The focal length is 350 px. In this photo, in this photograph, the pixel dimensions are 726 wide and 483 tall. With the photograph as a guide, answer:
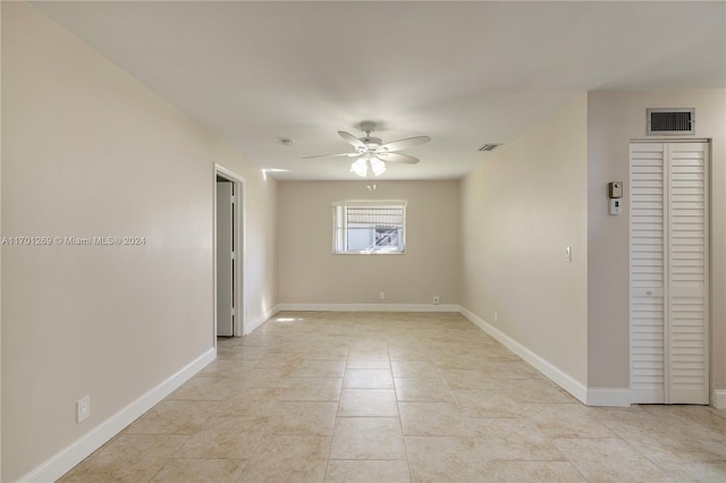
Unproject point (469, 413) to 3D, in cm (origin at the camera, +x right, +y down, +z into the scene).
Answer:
(80, 129, 266)

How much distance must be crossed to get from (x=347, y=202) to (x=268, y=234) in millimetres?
1582

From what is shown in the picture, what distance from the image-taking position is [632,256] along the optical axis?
280 cm

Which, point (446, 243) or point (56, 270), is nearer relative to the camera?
point (56, 270)

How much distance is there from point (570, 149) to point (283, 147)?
3.09 m

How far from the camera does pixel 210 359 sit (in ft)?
12.5

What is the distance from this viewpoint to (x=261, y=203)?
5.70 meters

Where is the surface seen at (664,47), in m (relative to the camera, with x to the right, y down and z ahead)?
(1.84, -1.19, 2.17)

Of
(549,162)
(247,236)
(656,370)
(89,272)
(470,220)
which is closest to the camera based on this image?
(89,272)

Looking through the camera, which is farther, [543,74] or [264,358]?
[264,358]

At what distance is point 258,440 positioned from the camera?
2.29 m

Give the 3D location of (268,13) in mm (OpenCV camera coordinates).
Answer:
(-492, -1188, 1840)

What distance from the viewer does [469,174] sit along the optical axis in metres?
6.00

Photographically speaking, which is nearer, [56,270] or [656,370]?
[56,270]

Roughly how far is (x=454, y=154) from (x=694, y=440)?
11.7 feet

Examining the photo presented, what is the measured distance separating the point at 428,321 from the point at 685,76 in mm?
4347

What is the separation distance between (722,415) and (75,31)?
5009mm

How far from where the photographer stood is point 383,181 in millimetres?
6633

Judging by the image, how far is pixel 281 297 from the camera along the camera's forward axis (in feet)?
22.1

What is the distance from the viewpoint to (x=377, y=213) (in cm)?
681

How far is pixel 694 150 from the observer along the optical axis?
280 centimetres

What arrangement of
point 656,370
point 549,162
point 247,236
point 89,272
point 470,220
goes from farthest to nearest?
point 470,220 > point 247,236 > point 549,162 > point 656,370 > point 89,272

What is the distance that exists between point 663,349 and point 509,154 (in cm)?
250
